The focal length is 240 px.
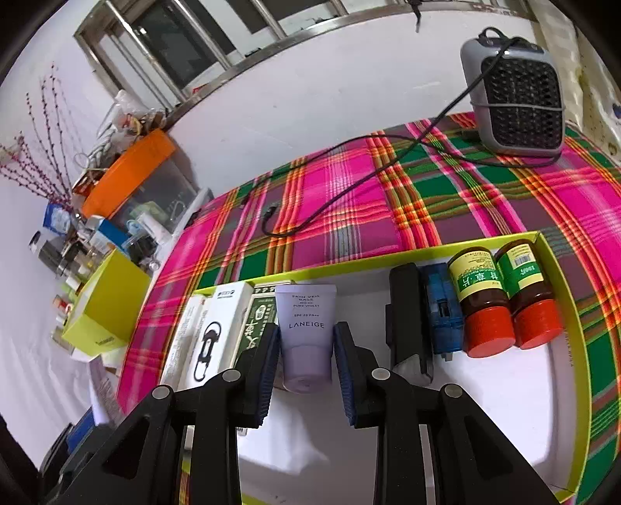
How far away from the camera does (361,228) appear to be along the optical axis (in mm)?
209

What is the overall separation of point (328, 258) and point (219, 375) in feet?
0.482

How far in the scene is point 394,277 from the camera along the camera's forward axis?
0.133 metres

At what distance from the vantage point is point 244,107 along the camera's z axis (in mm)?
446

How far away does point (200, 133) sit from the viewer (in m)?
0.487

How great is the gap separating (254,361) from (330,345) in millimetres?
37

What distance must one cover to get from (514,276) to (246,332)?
0.536 feet

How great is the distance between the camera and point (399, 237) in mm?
183

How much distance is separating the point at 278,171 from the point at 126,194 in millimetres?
330

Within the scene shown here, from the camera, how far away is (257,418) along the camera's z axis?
64mm

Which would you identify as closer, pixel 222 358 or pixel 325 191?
pixel 222 358

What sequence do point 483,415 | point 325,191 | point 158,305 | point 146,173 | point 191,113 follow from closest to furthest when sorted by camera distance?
1. point 483,415
2. point 325,191
3. point 158,305
4. point 146,173
5. point 191,113

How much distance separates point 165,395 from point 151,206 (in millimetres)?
510

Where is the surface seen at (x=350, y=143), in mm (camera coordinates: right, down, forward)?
(64, -189, 329)

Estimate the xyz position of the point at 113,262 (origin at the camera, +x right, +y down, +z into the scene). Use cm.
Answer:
(-33.9, -0.8, 31.3)

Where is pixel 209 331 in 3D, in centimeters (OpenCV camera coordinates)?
(-6.8, 4.4, 15.0)

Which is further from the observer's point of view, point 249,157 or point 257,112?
point 249,157

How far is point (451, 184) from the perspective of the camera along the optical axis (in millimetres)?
189

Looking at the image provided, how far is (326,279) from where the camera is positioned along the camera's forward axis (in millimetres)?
159

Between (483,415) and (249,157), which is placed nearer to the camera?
(483,415)

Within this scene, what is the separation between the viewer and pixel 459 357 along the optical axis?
108 mm

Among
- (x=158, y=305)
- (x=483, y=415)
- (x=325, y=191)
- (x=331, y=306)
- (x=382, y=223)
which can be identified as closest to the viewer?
(x=483, y=415)

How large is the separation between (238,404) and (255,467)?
0.335 feet
